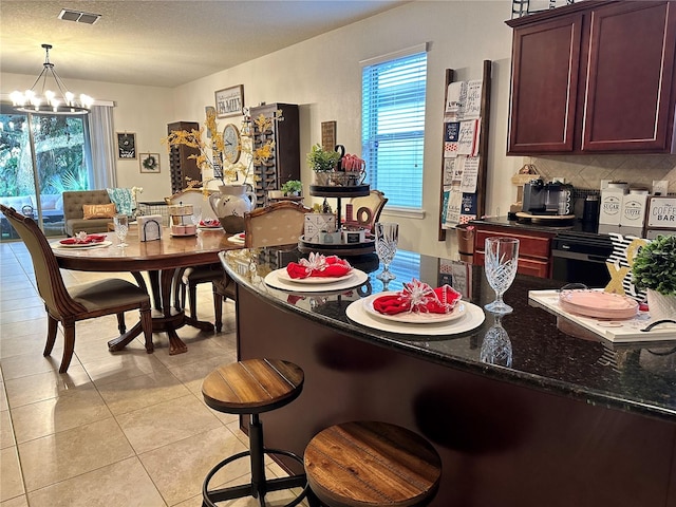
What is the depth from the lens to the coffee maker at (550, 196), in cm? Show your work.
Edges: (522, 196), (572, 196)
Real span across the view ≈ 35.3 cm
Apparent span = 572 - 522 = 50 px
Focal length ≈ 480 px
Depth = focal length * real span / apparent span = 480 * 35.3 / 50 = 338.9 cm
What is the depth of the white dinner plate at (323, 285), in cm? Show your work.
Edges: (263, 280), (366, 281)
Real span across the view ≈ 34.2 cm
Apparent span = sqrt((366 - 263)^2 + (281 - 280)^2) = 103 px
Depth = focal length * real span / apparent span = 480 * 34.2 / 103 = 159.4 cm
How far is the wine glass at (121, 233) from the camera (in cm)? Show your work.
Edges: (120, 214), (120, 247)
Real span across the view ≈ 23.2 cm
Apparent span = 247 - 214 = 33 px
Depth = focal length * real span / apparent span = 480 * 23.2 / 33 = 337.5 cm
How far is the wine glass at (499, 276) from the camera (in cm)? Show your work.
Edges: (502, 237), (499, 315)
Real span across the view ≈ 21.1 cm
Apparent span = sqrt((502 - 499)^2 + (315 - 237)^2) = 78 px
Depth = focal length * real span / apparent span = 480 * 21.1 / 78 = 129.8 cm
